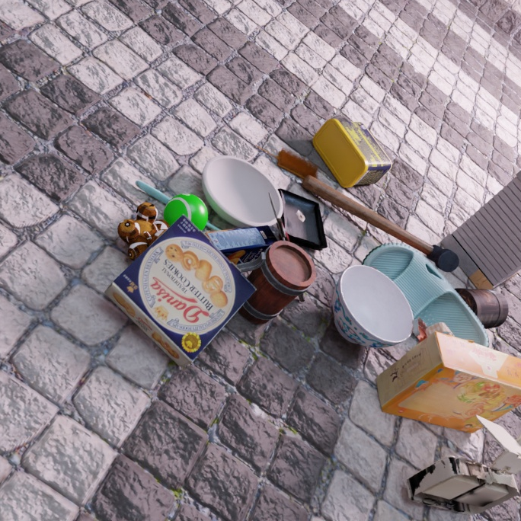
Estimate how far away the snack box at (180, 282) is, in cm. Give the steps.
Edges: (142, 331), (221, 252)
Physical span across the line of sight ≈ 14.7 cm
Span in the image = √((221 − 142)² + (331 − 252)²) = 112 px
Focal length ≈ 700 px
Depth = focal length × physical span ÷ span in the image = 700 × 14.7 ÷ 112 = 91.9 cm
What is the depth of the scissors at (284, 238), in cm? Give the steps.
Edges: (270, 193), (303, 300)
Physical span across the line of sight ≈ 17.2 cm
Span in the image = √((303 − 270)² + (300 − 193)²) = 112 px
Depth = focal length × physical span ÷ span in the image = 700 × 17.2 ÷ 112 = 107.5 cm
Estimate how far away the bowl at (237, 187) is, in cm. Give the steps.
Edges: (203, 191), (278, 191)
Physical span across the line of sight ≈ 12.4 cm
Span in the image = 278 − 203 = 75 px
Depth = focal length × physical span ÷ span in the image = 700 × 12.4 ÷ 75 = 115.7 cm
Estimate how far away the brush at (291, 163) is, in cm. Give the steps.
Edges: (259, 147), (316, 177)
Physical span across the line of sight ≈ 12.3 cm
Span in the image = √((316 − 259)² + (177 − 147)²) = 64 px
Depth = focal length × physical span ÷ span in the image = 700 × 12.3 ÷ 64 = 134.5 cm
